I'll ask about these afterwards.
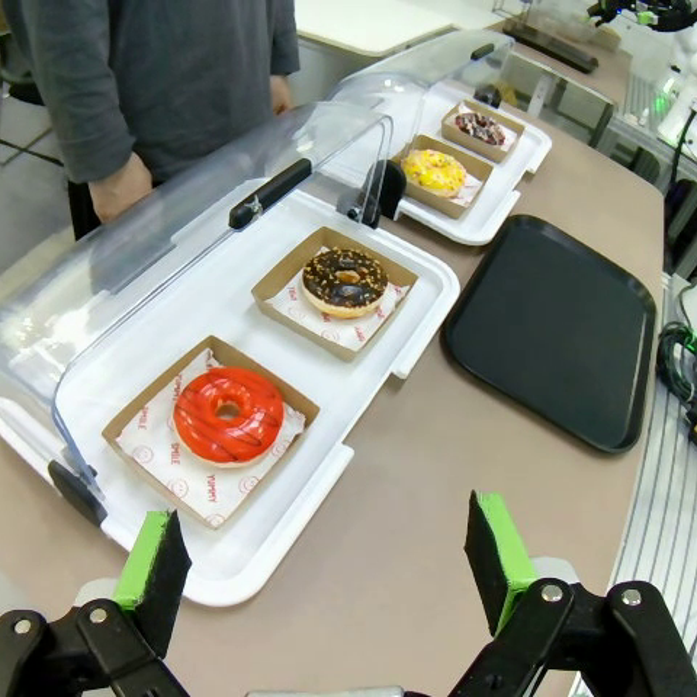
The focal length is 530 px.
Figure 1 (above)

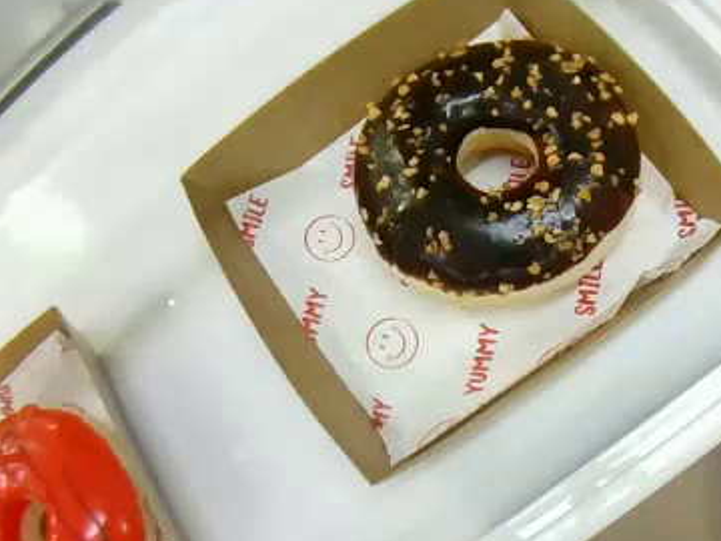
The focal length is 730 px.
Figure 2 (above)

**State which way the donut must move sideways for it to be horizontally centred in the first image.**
Right.

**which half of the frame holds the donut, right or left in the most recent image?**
Right.

